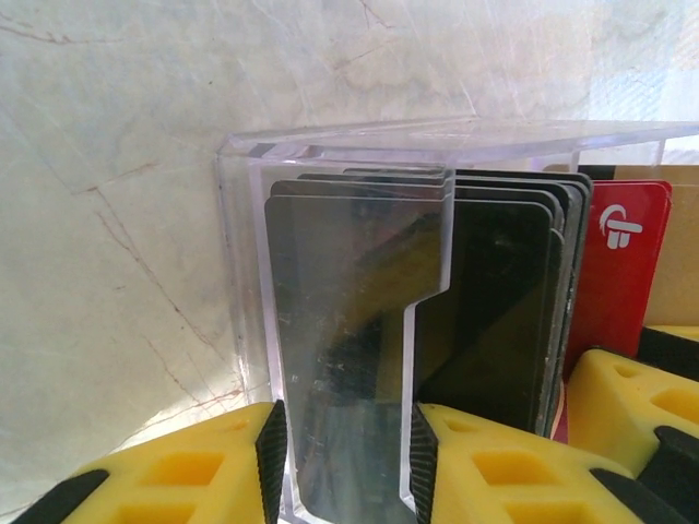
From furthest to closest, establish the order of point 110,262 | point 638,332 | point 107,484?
point 638,332, point 110,262, point 107,484

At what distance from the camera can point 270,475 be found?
0.076 meters

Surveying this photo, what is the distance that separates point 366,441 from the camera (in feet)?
0.315

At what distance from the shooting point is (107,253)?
3.14 inches

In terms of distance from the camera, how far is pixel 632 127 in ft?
0.805

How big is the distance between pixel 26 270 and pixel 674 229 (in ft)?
0.463

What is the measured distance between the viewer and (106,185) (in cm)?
7.7

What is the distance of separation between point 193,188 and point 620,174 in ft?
0.336

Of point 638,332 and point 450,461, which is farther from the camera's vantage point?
point 638,332

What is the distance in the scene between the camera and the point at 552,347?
0.249 feet

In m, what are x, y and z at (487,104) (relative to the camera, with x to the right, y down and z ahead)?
(0.050, -0.055, 0.148)

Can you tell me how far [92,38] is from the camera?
70 millimetres

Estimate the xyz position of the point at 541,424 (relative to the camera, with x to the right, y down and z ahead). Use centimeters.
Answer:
(3.8, 3.1, 8.2)

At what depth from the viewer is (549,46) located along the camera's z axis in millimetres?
165

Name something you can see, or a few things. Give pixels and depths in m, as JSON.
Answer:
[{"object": "grey cards", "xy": [339, 306], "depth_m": 0.088}, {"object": "divider", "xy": [431, 273], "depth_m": 0.077}]

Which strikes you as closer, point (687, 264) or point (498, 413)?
point (498, 413)

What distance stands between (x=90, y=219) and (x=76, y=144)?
1.3cm
